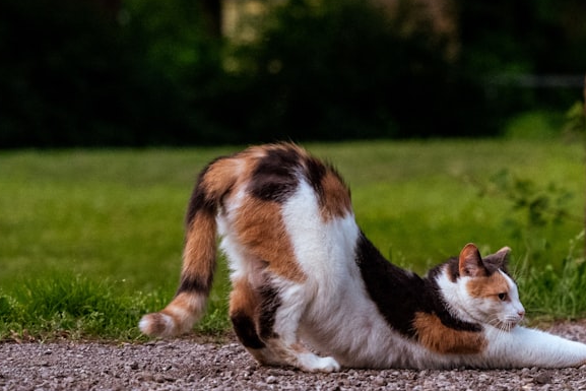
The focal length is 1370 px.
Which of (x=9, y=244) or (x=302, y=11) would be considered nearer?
(x=9, y=244)

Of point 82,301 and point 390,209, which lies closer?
point 82,301

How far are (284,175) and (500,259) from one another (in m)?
0.87

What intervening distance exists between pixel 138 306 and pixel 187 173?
32.1ft

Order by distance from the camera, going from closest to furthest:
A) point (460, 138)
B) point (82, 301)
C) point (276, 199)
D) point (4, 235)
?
point (276, 199), point (82, 301), point (4, 235), point (460, 138)

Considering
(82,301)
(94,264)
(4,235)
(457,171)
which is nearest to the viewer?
(82,301)

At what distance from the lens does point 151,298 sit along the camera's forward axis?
20.1ft

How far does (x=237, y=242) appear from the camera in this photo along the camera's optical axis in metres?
4.61

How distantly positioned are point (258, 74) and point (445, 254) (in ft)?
52.7

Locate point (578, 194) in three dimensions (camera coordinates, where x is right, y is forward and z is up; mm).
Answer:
(2374, 11304, 12)

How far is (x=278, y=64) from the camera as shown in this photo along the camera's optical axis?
23.9m

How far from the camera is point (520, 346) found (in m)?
4.68

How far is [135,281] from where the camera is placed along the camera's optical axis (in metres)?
7.49

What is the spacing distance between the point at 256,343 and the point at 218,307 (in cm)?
132

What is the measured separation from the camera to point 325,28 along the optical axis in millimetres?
23962

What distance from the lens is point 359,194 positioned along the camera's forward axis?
12883 mm

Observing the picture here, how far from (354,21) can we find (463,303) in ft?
64.3

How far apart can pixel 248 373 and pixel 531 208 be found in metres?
3.05

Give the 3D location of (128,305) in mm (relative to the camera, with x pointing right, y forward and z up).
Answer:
(-710, 5978, -475)

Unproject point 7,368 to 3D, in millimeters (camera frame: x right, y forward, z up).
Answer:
(-1001, 4879, -608)

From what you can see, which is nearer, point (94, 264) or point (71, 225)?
point (94, 264)

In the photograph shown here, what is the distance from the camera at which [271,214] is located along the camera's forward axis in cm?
451

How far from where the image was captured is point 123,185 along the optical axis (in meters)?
14.4
